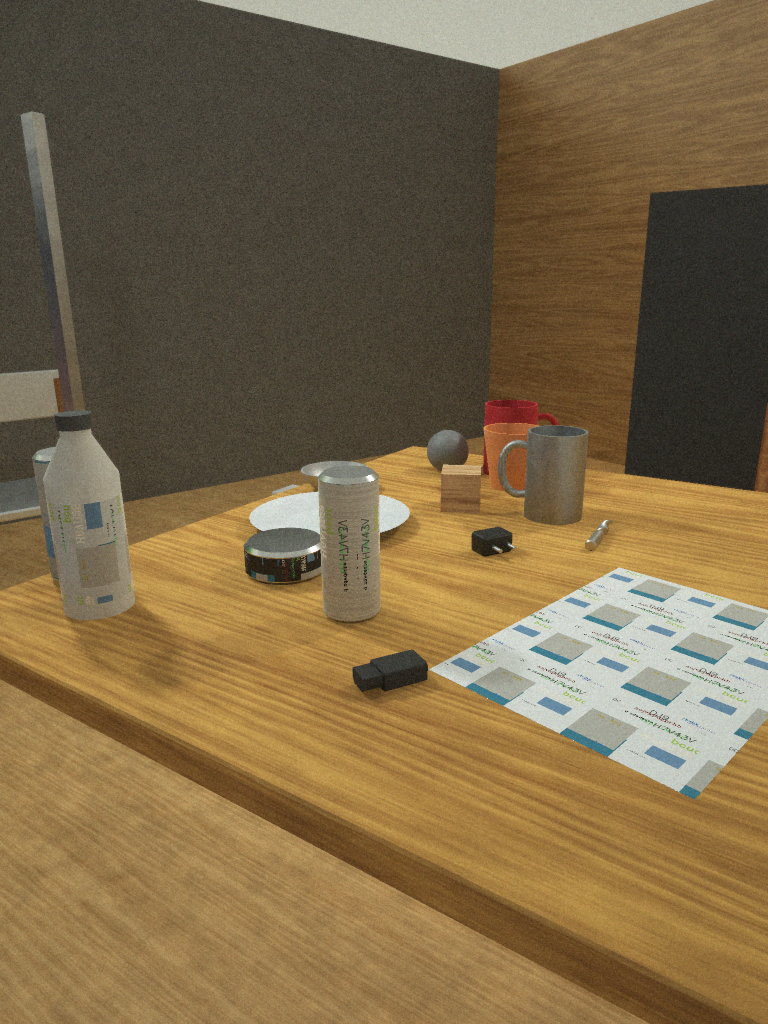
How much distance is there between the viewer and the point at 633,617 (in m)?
0.647

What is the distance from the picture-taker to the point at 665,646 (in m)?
0.595

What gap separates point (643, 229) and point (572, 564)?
13.376 ft

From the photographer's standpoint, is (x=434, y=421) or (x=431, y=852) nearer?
(x=431, y=852)

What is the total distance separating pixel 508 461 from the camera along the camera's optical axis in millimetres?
1018

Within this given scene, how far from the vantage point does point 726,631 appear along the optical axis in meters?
0.619

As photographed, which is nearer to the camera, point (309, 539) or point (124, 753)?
point (309, 539)

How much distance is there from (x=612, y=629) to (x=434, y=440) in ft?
1.825

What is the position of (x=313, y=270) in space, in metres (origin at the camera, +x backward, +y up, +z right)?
(-4.343, 1.459, -0.426)

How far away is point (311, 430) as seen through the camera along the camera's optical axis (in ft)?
15.099

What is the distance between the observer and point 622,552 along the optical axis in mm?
802

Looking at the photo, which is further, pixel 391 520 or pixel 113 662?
pixel 391 520

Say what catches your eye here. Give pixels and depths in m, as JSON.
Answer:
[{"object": "plug", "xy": [492, 541], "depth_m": 0.790}, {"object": "ball", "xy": [447, 449], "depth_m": 1.110}]

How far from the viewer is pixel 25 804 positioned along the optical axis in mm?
1664

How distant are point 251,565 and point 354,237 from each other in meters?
4.124

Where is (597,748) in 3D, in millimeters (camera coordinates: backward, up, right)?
(-466, -153, 139)

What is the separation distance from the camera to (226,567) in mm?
773

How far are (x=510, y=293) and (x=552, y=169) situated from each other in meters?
0.834
